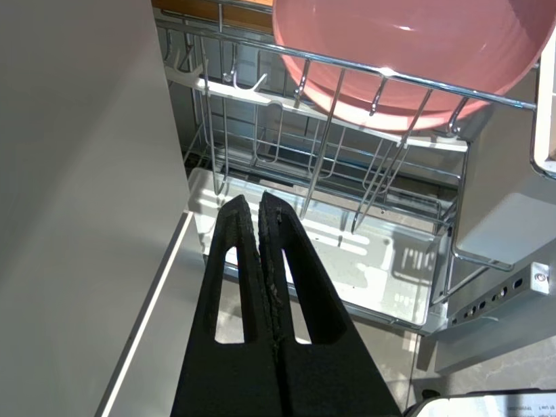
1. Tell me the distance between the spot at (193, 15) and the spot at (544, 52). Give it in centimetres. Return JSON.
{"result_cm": 31.6}
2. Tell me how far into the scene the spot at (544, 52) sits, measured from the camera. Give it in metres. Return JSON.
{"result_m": 0.385}
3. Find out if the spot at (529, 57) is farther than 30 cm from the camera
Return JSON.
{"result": true}
